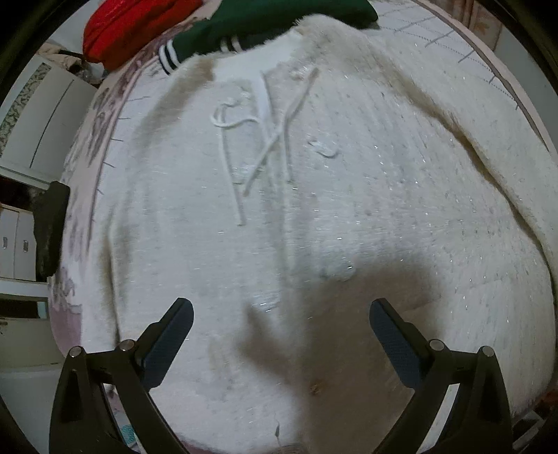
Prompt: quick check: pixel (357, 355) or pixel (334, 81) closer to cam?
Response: Pixel (357, 355)

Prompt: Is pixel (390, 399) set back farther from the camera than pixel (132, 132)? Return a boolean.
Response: False

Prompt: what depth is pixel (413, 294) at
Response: Roughly 13.9 cm

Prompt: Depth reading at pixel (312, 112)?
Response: Roughly 19.0 cm

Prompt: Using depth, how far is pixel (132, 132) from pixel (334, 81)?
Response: Roughly 37.3 cm

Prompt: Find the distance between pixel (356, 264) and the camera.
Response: Roughly 15.8 cm

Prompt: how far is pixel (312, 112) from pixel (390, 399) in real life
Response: Roughly 28.2 cm

